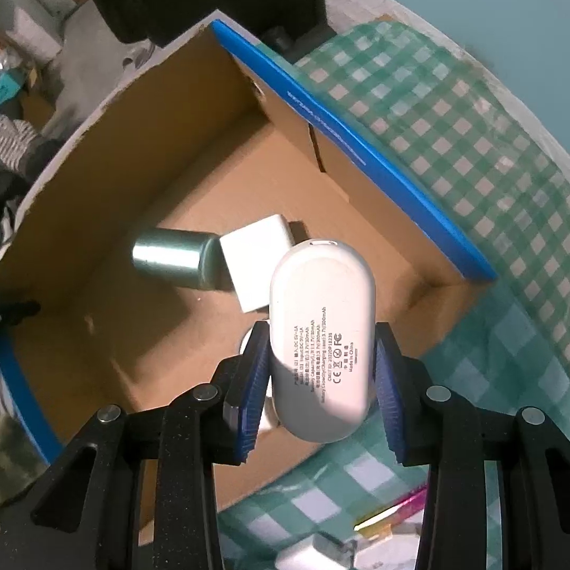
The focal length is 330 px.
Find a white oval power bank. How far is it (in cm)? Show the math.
Position in the image: (323, 283)
Opposite edges: (271, 341), (373, 341)
Apparent size = 373 − 271 = 102 px
True size ≈ 3.3 cm
Depth = focal length × true size ÷ apparent size = 330 × 3.3 ÷ 102 = 10.7 cm
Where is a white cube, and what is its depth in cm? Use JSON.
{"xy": [253, 250], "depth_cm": 22.4}
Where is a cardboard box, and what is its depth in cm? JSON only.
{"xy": [200, 143], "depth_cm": 26.0}
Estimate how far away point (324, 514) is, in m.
0.216
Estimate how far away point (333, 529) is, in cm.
21.2
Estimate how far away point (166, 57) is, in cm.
16.4
